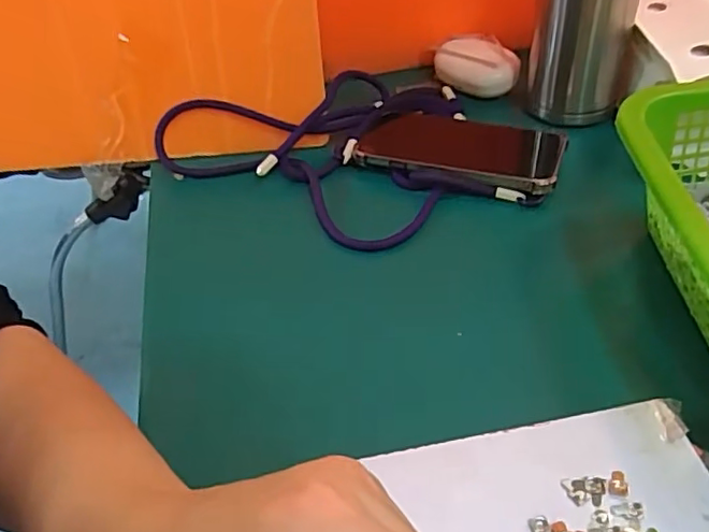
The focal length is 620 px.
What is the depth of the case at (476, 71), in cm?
59.6
